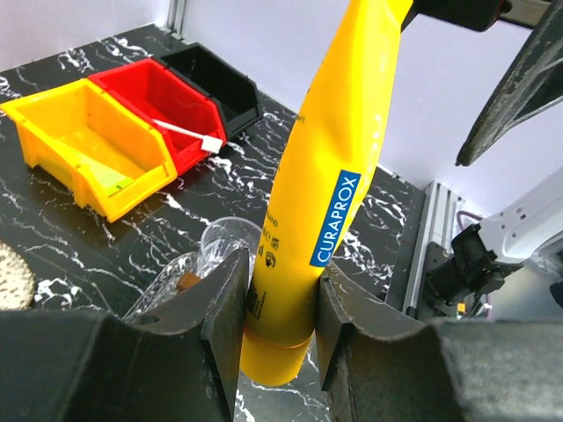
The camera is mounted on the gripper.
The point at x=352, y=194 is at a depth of 0.105 m.
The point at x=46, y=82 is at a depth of 0.552 m.
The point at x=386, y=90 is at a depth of 0.096 m.
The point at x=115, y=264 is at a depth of 0.419 m.
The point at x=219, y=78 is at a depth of 0.656 m.
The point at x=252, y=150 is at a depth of 0.639 m.
